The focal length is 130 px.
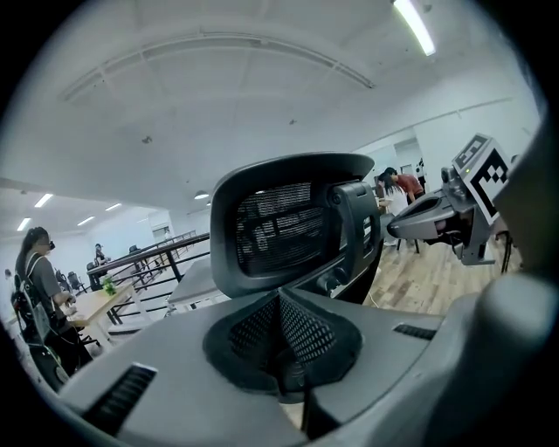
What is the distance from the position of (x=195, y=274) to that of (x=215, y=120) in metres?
3.408

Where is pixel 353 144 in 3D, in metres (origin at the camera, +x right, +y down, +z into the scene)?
(2.023, -2.164, 3.036)

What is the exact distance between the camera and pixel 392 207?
1635mm

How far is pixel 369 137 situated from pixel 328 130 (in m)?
1.357

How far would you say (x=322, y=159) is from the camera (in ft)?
0.418

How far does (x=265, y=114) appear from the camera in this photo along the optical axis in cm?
282.9

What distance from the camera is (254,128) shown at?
10.717 ft

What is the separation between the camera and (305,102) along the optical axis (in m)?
2.609

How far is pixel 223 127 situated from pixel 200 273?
356.5 centimetres

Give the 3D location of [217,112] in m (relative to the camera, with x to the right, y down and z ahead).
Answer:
(-1.418, -2.507, 2.283)

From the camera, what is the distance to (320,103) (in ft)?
8.810

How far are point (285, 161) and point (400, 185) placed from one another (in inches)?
97.72

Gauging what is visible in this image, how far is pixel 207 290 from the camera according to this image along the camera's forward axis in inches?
27.09

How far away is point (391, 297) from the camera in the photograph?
968 mm

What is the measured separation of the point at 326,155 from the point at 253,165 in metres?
0.076

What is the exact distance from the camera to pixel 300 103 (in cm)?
262.0

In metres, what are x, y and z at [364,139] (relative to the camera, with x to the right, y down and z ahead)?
(2.177, -2.152, 2.698)
